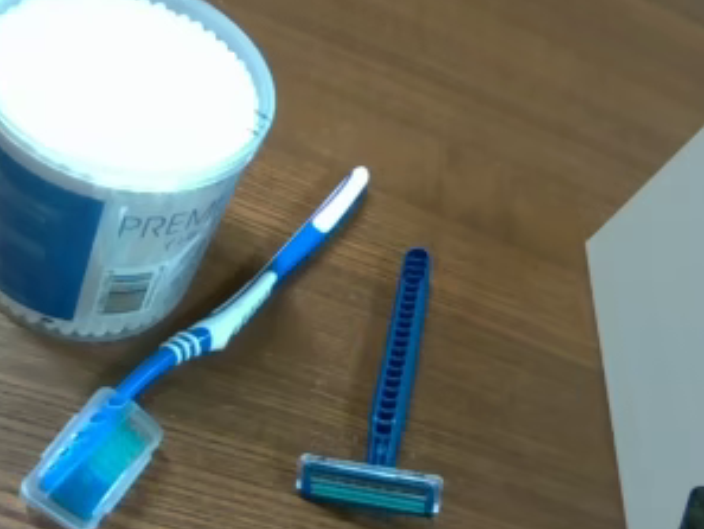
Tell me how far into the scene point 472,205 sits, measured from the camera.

about 356 millimeters

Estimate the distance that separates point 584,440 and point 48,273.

about 203 millimeters

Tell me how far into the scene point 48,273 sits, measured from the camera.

about 209 millimeters

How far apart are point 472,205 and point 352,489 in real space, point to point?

about 164 millimeters

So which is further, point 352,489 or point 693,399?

point 693,399

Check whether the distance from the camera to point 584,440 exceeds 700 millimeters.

no

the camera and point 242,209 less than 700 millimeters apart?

yes

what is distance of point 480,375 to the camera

about 295 millimeters

